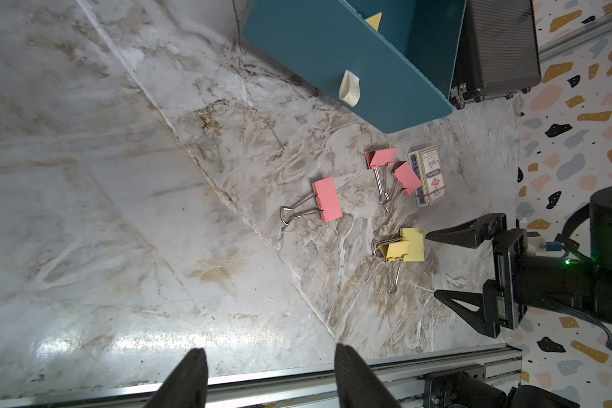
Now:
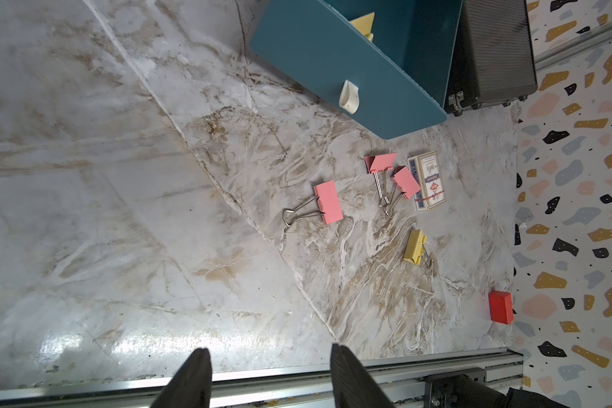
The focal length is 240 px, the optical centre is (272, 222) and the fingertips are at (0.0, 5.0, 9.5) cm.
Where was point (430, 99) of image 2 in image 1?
[435, 90]
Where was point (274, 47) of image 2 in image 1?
[269, 35]
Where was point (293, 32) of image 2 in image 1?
[289, 18]
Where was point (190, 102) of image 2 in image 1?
[181, 95]
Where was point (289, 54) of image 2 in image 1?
[286, 42]
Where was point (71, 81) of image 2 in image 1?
[52, 72]
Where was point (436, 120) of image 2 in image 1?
[440, 112]
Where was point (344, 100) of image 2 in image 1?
[344, 92]
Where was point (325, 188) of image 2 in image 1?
[324, 185]
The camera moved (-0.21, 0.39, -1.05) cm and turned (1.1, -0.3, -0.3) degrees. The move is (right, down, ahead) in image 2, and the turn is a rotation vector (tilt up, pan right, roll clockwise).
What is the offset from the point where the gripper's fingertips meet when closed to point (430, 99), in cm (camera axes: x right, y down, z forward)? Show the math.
Same point in image 1: (435, 90)
Lens distortion: small
Corrected for the turn = (435, 90) rotated by (-1.1, 0.3, 0.3) degrees = (436, 96)
Parallax in x = 436 - 430 = 6 px, too small to triangulate
Estimated depth ≈ 20.6 cm
Right of the camera ≈ 13.6 cm
Down from the camera ≈ -9.9 cm
From the fingertips = (right, down, depth) - fingertips = (13.6, -9.9, 20.6) - (0.0, 5.0, 9.5) = (13.6, -14.9, 11.1) cm
Would the fingertips close on that exact spot? no
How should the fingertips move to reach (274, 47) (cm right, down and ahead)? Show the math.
Same point in image 1: (269, 35)
Lens distortion: small
Corrected for the turn = (269, 35) rotated by (-1.1, 0.3, 0.3) degrees = (271, 42)
Parallax in y = 42 - 47 = -5 px, too small to triangulate
Estimated depth ≈ 19.8 cm
Right of the camera ≈ 0.2 cm
Down from the camera ≈ -13.6 cm
From the fingertips = (right, down, depth) - fingertips = (0.2, -13.6, 19.8) - (0.0, 5.0, 9.5) = (0.2, -18.6, 10.3) cm
Would the fingertips close on that exact spot? no
